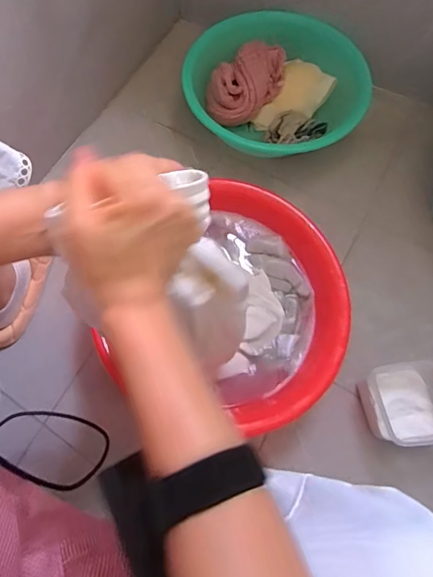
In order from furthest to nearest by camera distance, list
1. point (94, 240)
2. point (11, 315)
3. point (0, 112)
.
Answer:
point (11, 315) → point (0, 112) → point (94, 240)

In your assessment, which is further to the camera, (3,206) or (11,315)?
(11,315)

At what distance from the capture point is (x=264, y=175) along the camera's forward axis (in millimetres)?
876

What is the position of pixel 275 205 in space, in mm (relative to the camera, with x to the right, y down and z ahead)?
(92, -149, 739)

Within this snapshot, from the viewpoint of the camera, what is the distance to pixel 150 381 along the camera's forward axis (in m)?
0.28

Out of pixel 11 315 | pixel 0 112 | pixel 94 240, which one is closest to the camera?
pixel 94 240

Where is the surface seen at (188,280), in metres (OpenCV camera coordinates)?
(-0.029, -0.012, 0.400)

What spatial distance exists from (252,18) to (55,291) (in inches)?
27.25

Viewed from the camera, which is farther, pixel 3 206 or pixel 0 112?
pixel 0 112

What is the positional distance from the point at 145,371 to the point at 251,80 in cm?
77.2

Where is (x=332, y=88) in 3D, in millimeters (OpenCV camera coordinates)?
(237, -425, 885)

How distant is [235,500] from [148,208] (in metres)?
0.17

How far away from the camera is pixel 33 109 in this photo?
61.6 centimetres

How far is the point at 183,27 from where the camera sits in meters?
0.99

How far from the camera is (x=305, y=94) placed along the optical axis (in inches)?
35.19

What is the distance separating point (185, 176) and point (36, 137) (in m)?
0.43

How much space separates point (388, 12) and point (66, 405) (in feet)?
3.07

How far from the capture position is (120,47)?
817 mm

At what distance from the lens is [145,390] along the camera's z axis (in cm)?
27.9

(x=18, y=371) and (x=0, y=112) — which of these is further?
(x=18, y=371)

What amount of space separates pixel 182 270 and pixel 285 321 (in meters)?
0.38

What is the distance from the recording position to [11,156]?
0.48m

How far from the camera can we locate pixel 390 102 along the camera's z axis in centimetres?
93.8
